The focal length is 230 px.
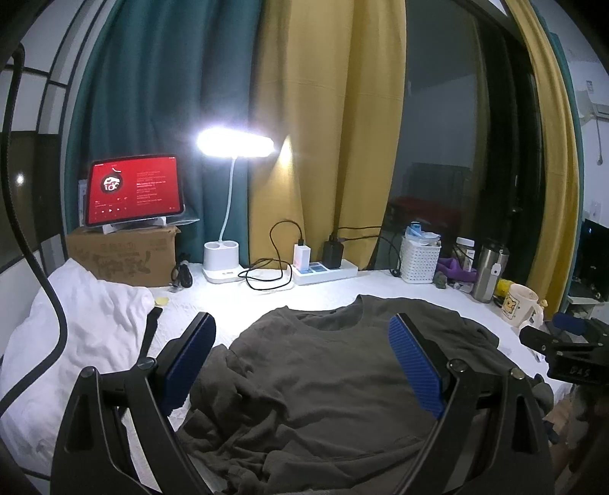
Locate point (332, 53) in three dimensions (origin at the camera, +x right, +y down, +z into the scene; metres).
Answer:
(0.071, -0.484, 0.415)

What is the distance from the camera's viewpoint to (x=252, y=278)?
554mm

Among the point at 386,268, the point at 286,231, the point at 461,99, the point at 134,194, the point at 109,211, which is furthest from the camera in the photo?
the point at 461,99

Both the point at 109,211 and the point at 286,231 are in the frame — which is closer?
the point at 109,211

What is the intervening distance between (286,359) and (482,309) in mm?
509

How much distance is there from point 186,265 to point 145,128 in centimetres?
36.7

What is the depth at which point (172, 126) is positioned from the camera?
425 millimetres

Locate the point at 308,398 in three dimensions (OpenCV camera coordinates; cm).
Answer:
(0.8, 18.3, 25.1)

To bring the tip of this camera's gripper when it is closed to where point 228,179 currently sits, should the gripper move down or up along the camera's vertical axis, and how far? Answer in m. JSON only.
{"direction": "up", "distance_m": 0.199}

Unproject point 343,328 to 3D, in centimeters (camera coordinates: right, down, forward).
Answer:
(7.3, 13.9, 40.1)

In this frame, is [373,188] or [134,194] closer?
[134,194]

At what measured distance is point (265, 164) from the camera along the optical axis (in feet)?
1.67

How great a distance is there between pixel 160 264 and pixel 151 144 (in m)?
0.30

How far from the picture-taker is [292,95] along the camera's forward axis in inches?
16.70

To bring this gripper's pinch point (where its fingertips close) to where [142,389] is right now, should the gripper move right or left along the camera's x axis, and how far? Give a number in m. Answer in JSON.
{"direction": "left", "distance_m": 0.050}

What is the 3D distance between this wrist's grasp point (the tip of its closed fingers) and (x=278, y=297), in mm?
375

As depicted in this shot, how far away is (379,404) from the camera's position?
241mm

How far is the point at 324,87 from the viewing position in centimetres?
45.1

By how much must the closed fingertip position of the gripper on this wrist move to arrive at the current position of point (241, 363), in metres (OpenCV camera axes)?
(-0.076, 0.103, 0.127)

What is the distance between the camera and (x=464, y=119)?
85.4cm

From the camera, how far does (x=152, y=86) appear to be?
367mm

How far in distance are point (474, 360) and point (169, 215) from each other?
659 mm

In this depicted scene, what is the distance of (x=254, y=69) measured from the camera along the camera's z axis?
1.365 feet

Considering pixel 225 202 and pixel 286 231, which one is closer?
pixel 225 202

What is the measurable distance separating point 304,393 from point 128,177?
0.54 meters

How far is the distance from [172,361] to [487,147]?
1414 millimetres

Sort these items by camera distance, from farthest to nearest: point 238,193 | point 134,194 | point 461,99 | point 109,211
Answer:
point 461,99 > point 238,193 > point 134,194 > point 109,211
